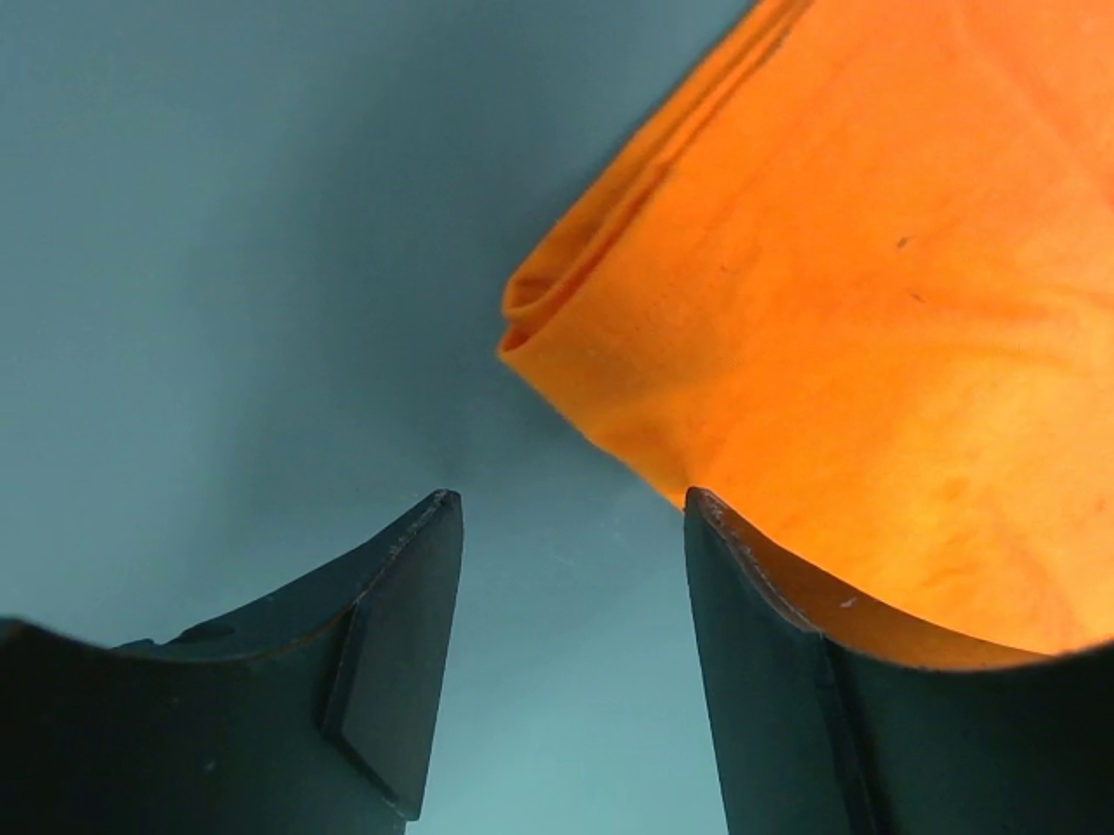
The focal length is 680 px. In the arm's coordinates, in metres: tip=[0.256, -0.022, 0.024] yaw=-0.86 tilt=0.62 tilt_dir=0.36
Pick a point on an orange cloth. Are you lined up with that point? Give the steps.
Orange cloth: at (822, 305)
Going straight down, the gripper lands at: (558, 485)
Gap right in the image ≈ 0.061 m
Gap up in the image ≈ 0.041 m
Image right, in the arm's axes = (cos(yaw), sin(yaw)) = (cos(-0.86), sin(-0.86)) = (0.652, -0.758)
Image up, in the arm's axes = (-sin(yaw), cos(yaw)) = (0.758, 0.652)
Move = gap right × image right + gap up × image up = 0.061 × (0.652, -0.758) + 0.041 × (0.758, 0.652) = (0.071, -0.020) m
New position = tip + move = (0.256, -0.022) + (0.071, -0.020) = (0.327, -0.042) m
Distance to move = √(0.071² + (-0.020)²) = 0.074 m
Lined up (within 0.02 m)? 0.074 ≥ 0.02, so no
